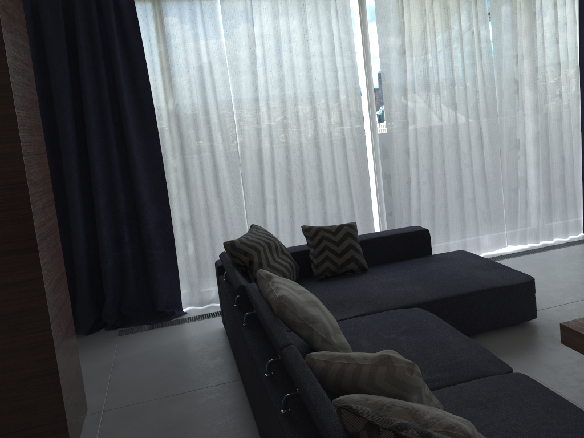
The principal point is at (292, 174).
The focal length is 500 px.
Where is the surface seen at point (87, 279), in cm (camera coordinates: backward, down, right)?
(-378, 79, -153)

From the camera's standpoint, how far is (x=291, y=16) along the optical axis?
4160mm

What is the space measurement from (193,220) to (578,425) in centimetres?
295

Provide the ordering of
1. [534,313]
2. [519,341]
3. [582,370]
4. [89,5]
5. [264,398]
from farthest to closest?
[89,5]
[534,313]
[519,341]
[582,370]
[264,398]

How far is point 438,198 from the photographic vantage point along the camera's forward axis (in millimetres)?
4545

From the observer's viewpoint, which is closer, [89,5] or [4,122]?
[4,122]

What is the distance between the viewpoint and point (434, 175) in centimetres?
449

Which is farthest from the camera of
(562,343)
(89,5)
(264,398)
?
(89,5)

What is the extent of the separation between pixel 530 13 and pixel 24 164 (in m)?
4.36

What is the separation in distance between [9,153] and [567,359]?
9.63 ft

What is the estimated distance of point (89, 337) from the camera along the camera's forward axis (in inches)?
147

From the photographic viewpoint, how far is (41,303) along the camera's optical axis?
87.0 inches

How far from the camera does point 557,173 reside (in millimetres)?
4835

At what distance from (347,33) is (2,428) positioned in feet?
11.6

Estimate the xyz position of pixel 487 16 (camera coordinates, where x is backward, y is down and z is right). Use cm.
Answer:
(-453, -142, 176)

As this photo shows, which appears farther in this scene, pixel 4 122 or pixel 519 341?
pixel 519 341

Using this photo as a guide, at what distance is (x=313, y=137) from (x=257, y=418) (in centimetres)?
243

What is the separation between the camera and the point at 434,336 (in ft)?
8.00

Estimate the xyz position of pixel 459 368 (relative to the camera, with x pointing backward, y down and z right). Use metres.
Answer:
(-2.14, 0.82, 0.71)

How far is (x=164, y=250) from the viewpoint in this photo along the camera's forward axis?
3.95 metres

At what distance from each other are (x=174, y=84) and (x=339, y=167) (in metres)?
1.54

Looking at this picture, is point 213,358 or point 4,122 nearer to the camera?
point 4,122

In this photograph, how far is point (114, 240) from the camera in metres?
3.85
